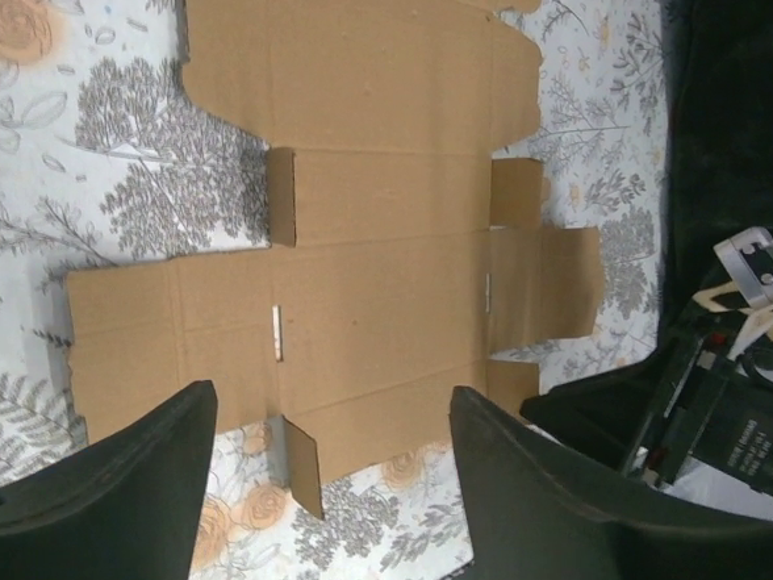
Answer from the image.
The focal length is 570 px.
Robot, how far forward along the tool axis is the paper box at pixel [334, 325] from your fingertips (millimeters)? About 125 mm.
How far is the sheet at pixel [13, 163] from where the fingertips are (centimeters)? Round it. About 16 cm.
